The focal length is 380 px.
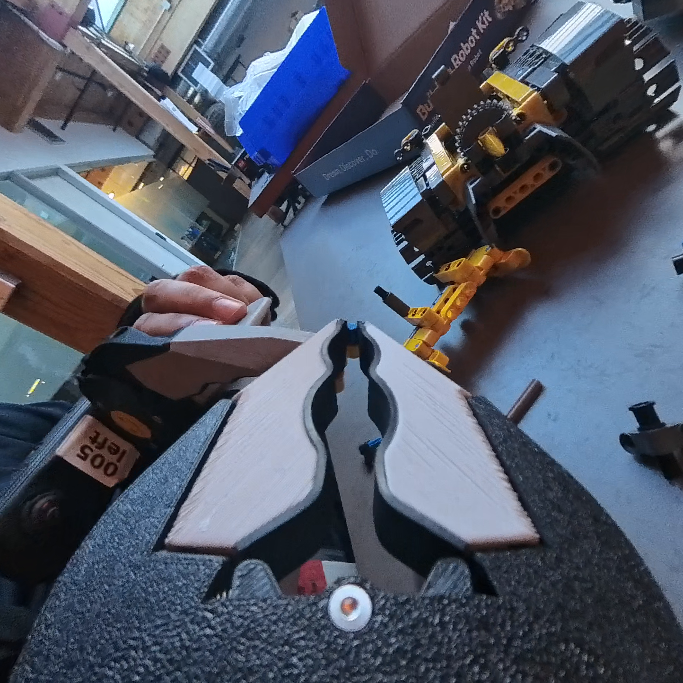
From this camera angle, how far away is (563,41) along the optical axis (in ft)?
0.648

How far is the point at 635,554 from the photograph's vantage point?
0.060 m

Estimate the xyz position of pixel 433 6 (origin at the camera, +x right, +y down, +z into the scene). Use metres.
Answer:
(0.126, -0.448, 0.541)

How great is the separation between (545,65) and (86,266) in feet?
3.309

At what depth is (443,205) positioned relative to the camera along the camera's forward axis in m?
0.230

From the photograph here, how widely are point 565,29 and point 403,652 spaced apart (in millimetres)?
272

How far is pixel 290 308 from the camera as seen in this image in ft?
8.559

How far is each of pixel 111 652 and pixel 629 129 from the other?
0.277 meters

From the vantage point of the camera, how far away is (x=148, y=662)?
45mm

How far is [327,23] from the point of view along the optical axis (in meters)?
0.713

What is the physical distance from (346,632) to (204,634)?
18 mm

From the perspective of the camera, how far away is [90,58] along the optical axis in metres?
4.281

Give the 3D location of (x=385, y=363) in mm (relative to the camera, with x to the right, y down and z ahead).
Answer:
(13, 7, 109)

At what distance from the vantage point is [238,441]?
0.272 ft

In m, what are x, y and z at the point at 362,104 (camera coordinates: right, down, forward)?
(0.039, -0.413, 0.700)

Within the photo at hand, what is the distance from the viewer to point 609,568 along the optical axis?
57 mm
